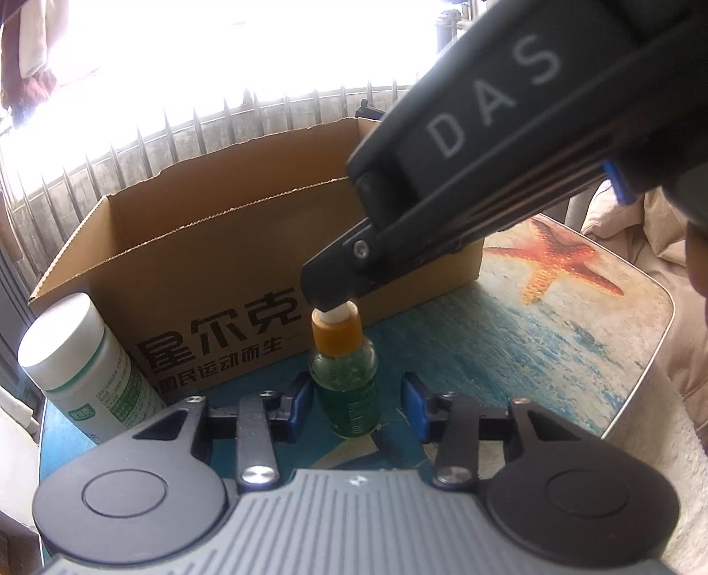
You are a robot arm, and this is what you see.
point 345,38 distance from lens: 130.5 cm
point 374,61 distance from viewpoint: 143.4 cm
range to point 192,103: 124.2 cm
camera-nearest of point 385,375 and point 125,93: point 385,375
